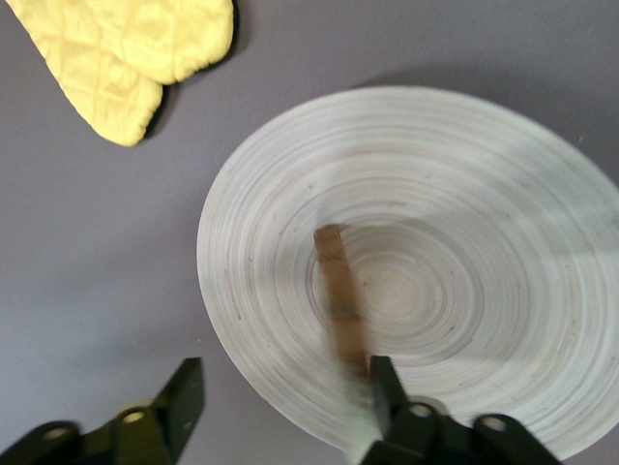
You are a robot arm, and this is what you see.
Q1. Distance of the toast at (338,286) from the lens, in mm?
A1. 213 mm

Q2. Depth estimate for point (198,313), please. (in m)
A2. 0.390 m

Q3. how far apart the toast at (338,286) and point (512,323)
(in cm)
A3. 12.6 cm

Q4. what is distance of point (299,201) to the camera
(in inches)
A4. 10.5 in

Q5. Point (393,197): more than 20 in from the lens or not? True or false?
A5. false

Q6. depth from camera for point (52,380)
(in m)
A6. 0.548 m

